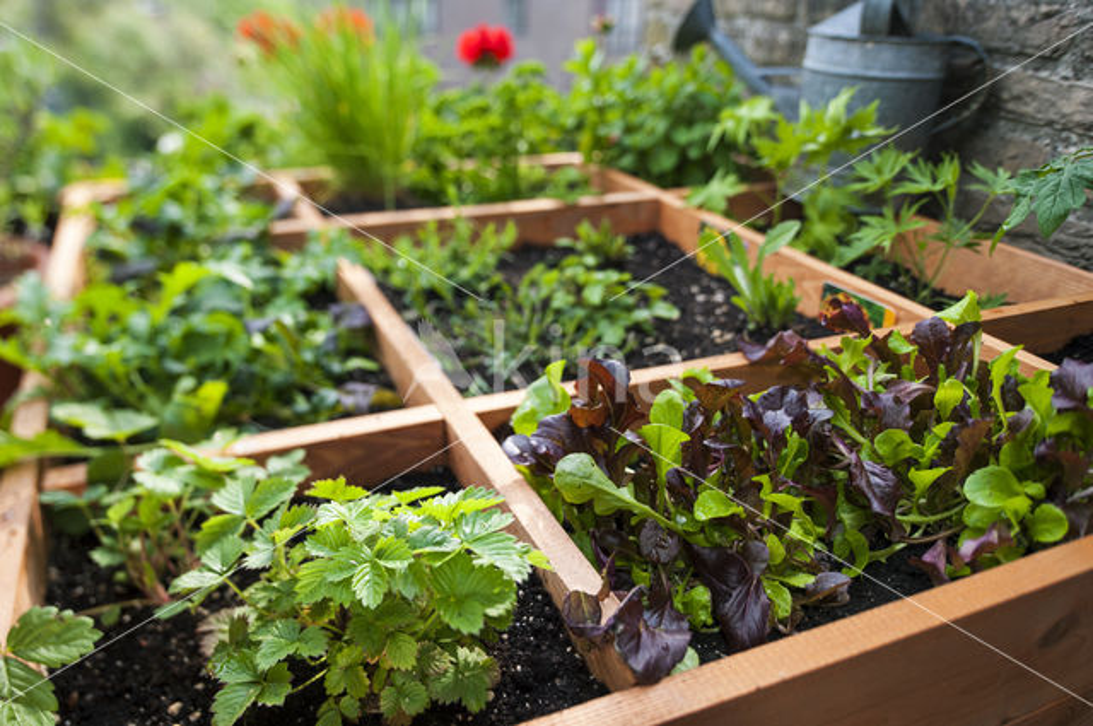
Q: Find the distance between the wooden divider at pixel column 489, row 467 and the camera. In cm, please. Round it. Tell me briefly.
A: It's roughly 65 centimeters from the lens.
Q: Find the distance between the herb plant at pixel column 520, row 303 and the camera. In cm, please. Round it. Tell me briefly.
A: It's roughly 95 centimeters from the lens.
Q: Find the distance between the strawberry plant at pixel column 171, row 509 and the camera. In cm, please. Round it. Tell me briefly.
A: It's roughly 71 centimeters from the lens.
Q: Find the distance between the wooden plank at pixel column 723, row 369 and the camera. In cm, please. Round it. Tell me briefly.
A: It's roughly 72 centimeters from the lens.
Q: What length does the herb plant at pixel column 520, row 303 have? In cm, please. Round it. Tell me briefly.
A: 27 centimeters.
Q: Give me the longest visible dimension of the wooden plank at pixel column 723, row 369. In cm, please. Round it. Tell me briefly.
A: Around 41 centimeters, longest side.
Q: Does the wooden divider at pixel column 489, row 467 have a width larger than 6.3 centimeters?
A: no
